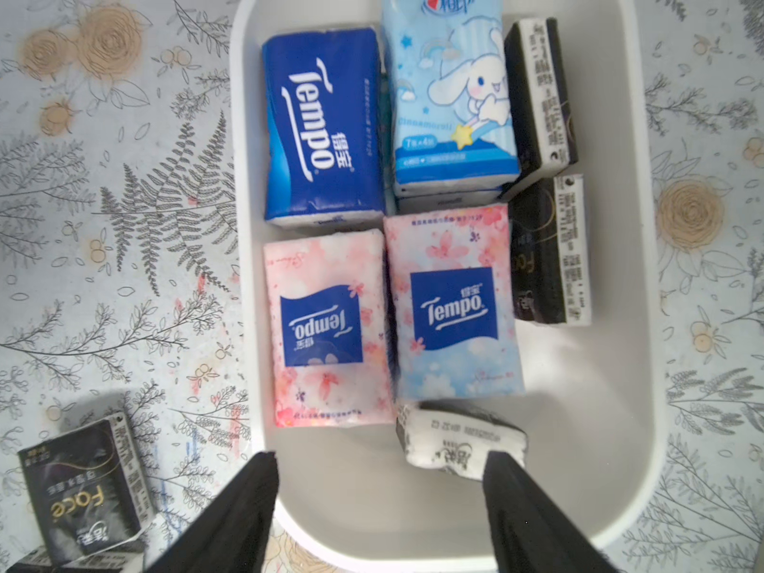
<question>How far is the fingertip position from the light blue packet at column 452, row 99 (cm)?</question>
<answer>Around 12.8 cm to the light blue packet at column 452, row 99.</answer>
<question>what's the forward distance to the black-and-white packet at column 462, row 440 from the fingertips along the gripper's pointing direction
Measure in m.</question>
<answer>Still 0.025 m.</answer>
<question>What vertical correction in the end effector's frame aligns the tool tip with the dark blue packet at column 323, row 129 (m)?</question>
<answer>In the end effector's frame, the vertical correction needed to align with the dark blue packet at column 323, row 129 is 0.083 m up.</answer>
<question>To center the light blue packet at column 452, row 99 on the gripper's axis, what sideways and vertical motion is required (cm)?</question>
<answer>The sideways and vertical offset from the gripper's axis to the light blue packet at column 452, row 99 is 2.7 cm right and 9.3 cm up.</answer>
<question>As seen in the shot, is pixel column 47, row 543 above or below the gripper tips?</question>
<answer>In the shot, pixel column 47, row 543 is below the gripper tips.</answer>
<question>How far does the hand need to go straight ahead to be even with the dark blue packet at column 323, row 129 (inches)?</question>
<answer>About 3.2 in, forward only.</answer>
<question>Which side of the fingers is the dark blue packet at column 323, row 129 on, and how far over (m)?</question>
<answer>It's 0.024 m left.</answer>
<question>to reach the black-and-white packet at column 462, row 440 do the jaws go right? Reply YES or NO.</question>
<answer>YES</answer>
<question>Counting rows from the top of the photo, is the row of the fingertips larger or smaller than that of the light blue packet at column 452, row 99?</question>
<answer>The row number is larger for the fingertips.</answer>
